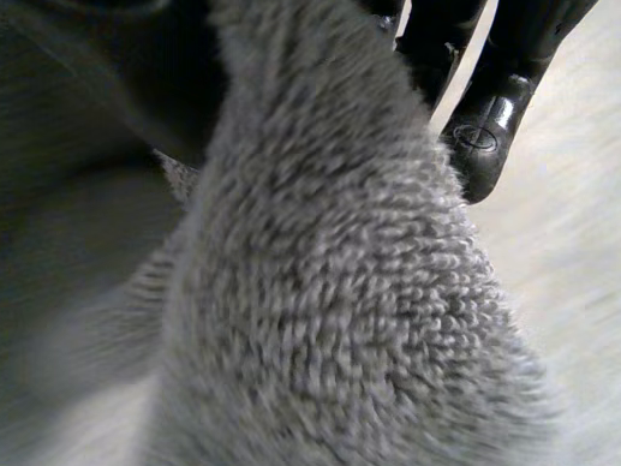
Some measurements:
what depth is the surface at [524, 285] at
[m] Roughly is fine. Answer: It's roughly 0.67 m from the lens.
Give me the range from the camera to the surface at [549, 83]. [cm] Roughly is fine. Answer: It's 76 cm away.
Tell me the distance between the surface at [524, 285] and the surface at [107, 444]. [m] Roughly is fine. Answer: Estimated: 0.58 m.
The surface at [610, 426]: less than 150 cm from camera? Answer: Yes.
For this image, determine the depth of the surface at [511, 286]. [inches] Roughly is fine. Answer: Roughly 26 in from the viewpoint.
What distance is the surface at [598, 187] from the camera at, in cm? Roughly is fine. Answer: Looks like 72 cm.
